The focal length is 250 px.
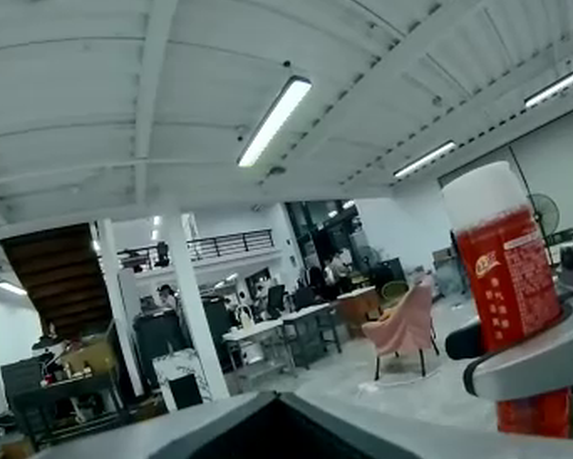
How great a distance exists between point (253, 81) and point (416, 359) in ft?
10.147

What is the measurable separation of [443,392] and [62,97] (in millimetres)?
3568

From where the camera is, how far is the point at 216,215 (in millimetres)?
5113

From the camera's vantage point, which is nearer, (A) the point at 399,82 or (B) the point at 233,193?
(A) the point at 399,82

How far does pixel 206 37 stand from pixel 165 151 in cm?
128.9

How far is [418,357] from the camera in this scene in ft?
7.716

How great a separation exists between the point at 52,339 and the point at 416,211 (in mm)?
6506

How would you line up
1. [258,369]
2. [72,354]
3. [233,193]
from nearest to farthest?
[72,354], [258,369], [233,193]

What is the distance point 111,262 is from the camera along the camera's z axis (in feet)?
9.461

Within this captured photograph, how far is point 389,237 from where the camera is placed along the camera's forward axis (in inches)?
202.87

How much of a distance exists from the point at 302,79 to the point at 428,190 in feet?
13.394

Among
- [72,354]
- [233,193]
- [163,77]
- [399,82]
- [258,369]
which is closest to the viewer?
[163,77]

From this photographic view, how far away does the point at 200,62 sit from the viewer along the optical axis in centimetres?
163.9

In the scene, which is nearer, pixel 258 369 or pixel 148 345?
pixel 148 345

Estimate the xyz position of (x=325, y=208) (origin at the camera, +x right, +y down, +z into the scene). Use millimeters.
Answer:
(788, -426, 5078)

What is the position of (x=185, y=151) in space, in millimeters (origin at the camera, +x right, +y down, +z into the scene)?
(-1061, -850, 2555)

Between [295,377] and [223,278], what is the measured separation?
2721 mm

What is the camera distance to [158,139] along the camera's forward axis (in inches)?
87.79

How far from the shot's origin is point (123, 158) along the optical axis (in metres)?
2.255

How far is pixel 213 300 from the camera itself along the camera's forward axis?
318.2 centimetres

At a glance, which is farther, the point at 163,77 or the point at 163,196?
the point at 163,196

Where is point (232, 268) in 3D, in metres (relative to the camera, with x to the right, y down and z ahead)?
(-1.103, 0.789, 4.985)

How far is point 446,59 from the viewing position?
7.153 feet
